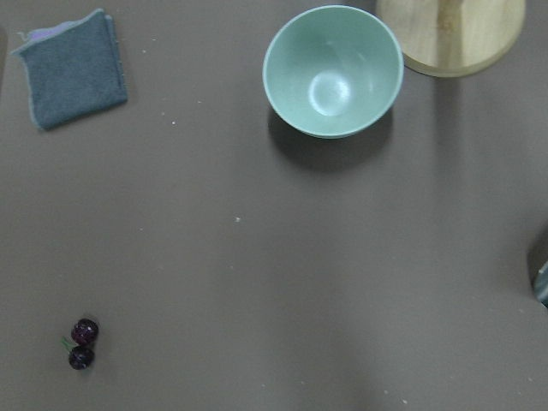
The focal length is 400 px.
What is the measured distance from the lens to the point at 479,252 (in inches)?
15.63

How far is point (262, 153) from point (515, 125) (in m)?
0.266

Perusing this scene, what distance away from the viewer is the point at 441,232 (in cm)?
40.6

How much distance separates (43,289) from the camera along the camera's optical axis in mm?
471

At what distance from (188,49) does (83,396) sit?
42.2cm

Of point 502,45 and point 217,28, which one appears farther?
point 217,28

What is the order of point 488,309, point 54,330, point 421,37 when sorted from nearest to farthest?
point 488,309 < point 421,37 < point 54,330

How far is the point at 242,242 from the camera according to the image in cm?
43.8

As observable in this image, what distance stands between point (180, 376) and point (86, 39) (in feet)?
1.372

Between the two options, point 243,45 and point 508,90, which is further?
point 243,45

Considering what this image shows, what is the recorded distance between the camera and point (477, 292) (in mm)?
393

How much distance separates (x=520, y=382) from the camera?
1.237ft

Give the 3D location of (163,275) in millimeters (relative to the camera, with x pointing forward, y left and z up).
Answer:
(448, 126, -80)

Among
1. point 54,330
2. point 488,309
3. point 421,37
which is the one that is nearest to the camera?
point 488,309

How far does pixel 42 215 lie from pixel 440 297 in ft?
1.527

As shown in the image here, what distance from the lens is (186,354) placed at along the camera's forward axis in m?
0.433

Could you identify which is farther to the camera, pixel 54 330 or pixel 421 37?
pixel 54 330

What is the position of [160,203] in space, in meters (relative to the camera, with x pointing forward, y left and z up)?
(0.460, 0.133, 0.001)

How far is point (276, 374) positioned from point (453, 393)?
175 millimetres

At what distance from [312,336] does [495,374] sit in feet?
0.588

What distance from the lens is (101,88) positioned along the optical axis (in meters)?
0.480

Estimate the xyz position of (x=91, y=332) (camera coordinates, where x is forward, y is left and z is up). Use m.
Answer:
(0.439, 0.204, -0.143)

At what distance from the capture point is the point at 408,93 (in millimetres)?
428
